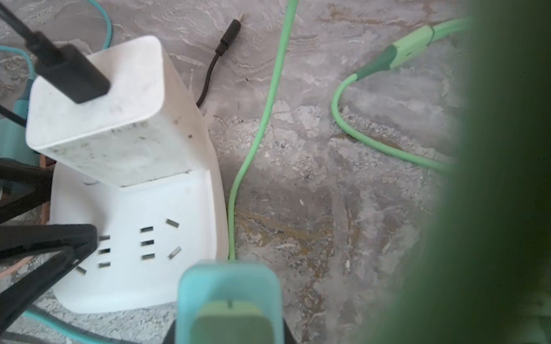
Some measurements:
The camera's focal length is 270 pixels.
Give the pixel coordinates of a teal plug.
Answer:
[228, 281]
So how far away from us is the white charger plug in this picture? (Unit: inches) Roughly is fine.
Answer:
3
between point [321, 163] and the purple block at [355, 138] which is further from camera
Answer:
no purple block in this image
Locate a white socket cube with one point.
Answer:
[143, 210]
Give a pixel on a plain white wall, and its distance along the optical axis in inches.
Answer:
plain white wall not visible
Can you tell how far point [403, 53] is from the camera? (Unit: inches) Roughly is fine.
Answer:
6
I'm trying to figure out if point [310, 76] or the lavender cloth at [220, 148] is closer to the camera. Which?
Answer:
no lavender cloth visible
